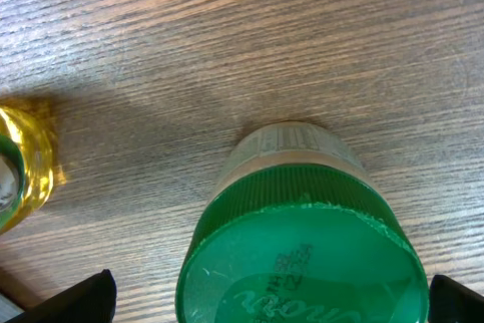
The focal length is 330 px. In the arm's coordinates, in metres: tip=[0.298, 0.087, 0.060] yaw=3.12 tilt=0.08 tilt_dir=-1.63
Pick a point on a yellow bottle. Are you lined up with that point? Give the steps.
Yellow bottle: pixel (4, 150)
Where the gripper would land: (270, 290)
Error right in the picture: about -0.108 m
Error up in the picture: about 0.028 m
Picture right, in the arm's axes = (cos(yaw), sin(yaw)) = (cos(3.12), sin(3.12)) = (-1.000, 0.022)
Picture up, in the arm's axes = (-sin(yaw), cos(yaw)) = (-0.022, -1.000)
Move = error right * picture right + error up * picture up = -0.108 * (-1.000, 0.022) + 0.028 * (-0.022, -1.000) = (0.107, -0.030) m
Target = tip + move = (0.298, 0.087) + (0.107, -0.030) = (0.405, 0.057) m
Distance to move = sqrt(0.107^2 + (-0.030)^2) = 0.111 m
Lined up (within 0.02 m)? 0.111 >= 0.02, so no
